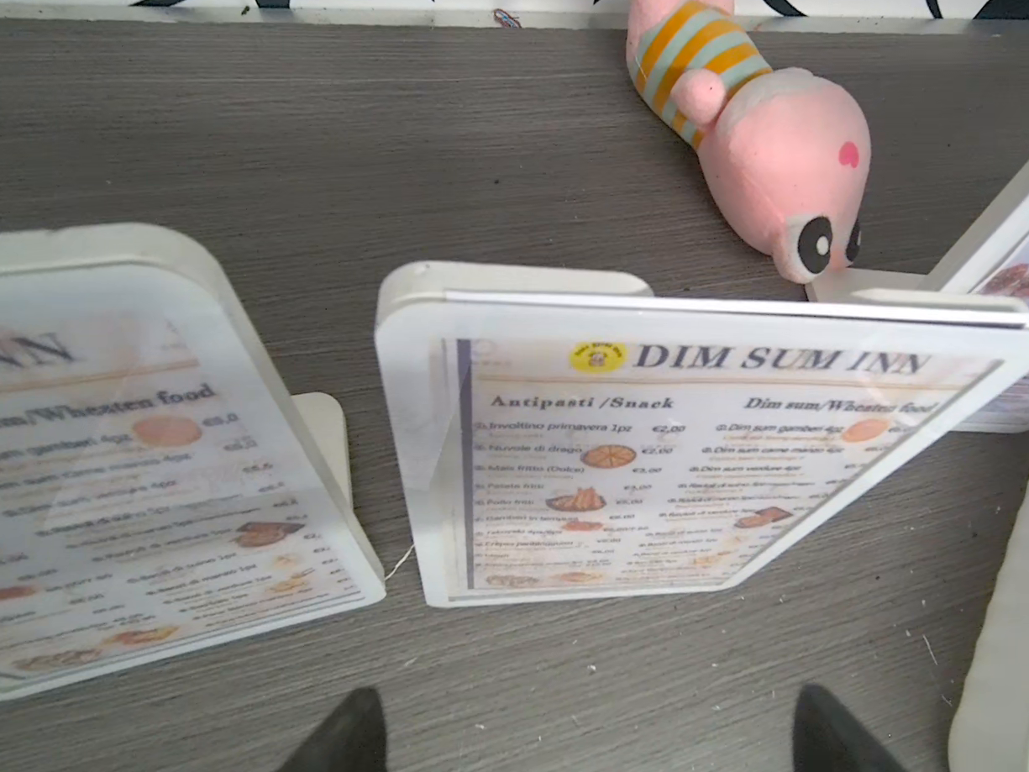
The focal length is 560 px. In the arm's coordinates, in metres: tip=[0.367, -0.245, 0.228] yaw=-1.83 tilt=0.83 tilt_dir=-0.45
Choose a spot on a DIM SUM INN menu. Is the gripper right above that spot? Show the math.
DIM SUM INN menu: at (44, 499)
Spot straight below the gripper: (494, 652)
Error right in the image ~ -0.128 m
Error up in the image ~ 0.044 m
Image right, in the arm's axes = (cos(yaw), sin(yaw)) = (cos(-1.83), sin(-1.83)) = (-0.256, -0.967)
Image up, in the arm's axes = (-sin(yaw), cos(yaw)) = (0.967, -0.256)
Move = error right * image right + error up * image up = -0.128 * (-0.256, -0.967) + 0.044 * (0.967, -0.256) = (0.075, 0.113) m
Goal = tip + move = (0.367, -0.245) + (0.075, 0.113) = (0.442, -0.132) m
Distance to move = sqrt(0.075**2 + 0.113**2) = 0.136 m
Lined up (within 0.02 m)? 0.136 >= 0.02, so no
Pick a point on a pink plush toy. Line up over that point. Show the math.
Pink plush toy: at (778, 132)
Spot straight below the gripper: (494, 652)
Error right in the image ~ 0.140 m
Error up in the image ~ 0.256 m
Image right, in the arm's axes = (cos(yaw), sin(yaw)) = (cos(-1.83), sin(-1.83)) = (-0.256, -0.967)
Image up, in the arm's axes = (-sin(yaw), cos(yaw)) = (0.967, -0.256)
Move = error right * image right + error up * image up = 0.140 * (-0.256, -0.967) + 0.256 * (0.967, -0.256) = (0.212, -0.201) m
Goal = tip + move = (0.367, -0.245) + (0.212, -0.201) = (0.579, -0.446) m
Distance to move = sqrt(0.212**2 + (-0.201)**2) = 0.292 m
Lined up before the move (within 0.02 m)? 0.292 >= 0.02, so no
